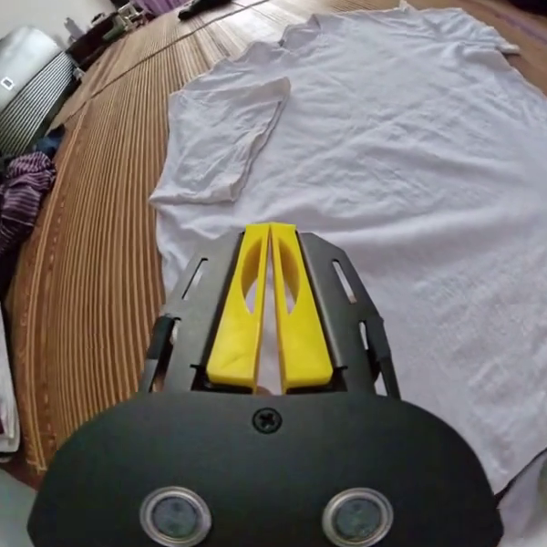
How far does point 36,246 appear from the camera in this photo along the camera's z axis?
30.70 inches

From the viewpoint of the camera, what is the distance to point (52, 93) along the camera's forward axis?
1.82m

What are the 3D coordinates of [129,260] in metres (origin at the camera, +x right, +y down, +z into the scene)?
(-0.369, -0.024, 0.598)

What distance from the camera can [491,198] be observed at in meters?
0.37

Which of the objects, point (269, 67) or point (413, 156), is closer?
point (413, 156)

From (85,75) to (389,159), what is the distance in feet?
11.41

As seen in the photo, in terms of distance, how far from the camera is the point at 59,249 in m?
0.72

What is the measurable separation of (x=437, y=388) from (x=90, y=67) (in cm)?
407.1

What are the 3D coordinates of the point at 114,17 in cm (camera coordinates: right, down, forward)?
(-233.8, -355.0, 198.0)

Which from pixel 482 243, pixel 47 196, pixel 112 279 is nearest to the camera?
pixel 482 243

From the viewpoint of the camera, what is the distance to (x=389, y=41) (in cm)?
58.5

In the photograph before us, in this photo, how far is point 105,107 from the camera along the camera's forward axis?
104.7 centimetres

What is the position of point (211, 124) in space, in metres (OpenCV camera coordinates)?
(-0.188, -0.445, 0.671)

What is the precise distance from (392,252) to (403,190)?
13.4 cm

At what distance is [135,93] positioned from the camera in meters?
0.97

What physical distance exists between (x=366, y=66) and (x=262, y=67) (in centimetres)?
37.9

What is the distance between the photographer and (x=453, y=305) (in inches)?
14.13

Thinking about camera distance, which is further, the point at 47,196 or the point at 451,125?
the point at 47,196

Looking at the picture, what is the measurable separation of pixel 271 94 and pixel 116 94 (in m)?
1.11

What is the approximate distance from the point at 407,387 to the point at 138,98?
1442 millimetres

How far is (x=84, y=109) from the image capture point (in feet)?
3.86

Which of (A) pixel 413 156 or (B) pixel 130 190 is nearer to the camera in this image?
(A) pixel 413 156

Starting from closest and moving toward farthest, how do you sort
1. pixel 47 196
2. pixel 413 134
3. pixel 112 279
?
pixel 413 134 < pixel 112 279 < pixel 47 196
